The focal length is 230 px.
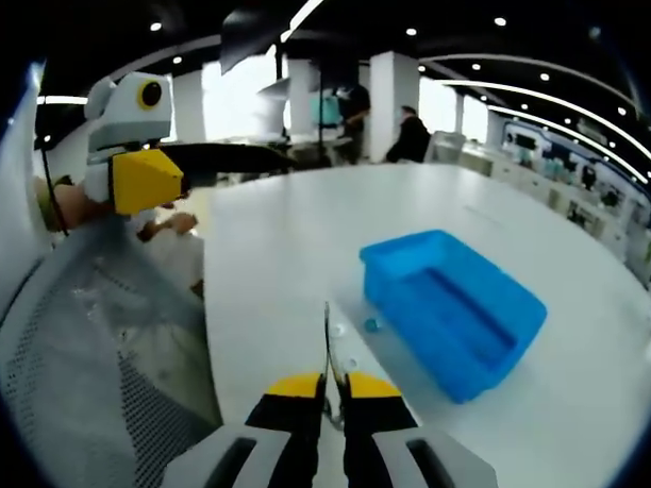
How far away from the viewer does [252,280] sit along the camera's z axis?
265mm

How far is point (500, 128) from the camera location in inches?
151.22

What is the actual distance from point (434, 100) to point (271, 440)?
532.8 cm

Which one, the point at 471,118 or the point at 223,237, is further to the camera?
the point at 471,118

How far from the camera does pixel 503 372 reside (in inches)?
3.61

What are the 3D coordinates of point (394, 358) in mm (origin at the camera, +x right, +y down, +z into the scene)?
(58, 97, 167)

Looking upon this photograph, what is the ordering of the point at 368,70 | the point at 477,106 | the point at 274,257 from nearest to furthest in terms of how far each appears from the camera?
1. the point at 274,257
2. the point at 368,70
3. the point at 477,106

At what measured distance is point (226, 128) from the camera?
3144 mm

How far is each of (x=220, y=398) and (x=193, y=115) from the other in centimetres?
408.1

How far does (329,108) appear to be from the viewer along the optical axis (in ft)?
5.343

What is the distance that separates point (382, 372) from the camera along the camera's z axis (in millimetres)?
157

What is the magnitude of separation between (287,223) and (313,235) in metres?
0.067

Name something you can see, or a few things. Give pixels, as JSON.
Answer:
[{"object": "tweezers", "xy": [328, 335]}]

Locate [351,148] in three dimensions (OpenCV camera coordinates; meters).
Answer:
(0.269, -1.022, 2.234)

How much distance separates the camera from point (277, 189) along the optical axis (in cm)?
58.3

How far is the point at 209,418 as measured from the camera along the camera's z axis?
13.2 centimetres

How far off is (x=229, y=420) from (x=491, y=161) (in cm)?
302.0

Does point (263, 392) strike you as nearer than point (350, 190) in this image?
Yes
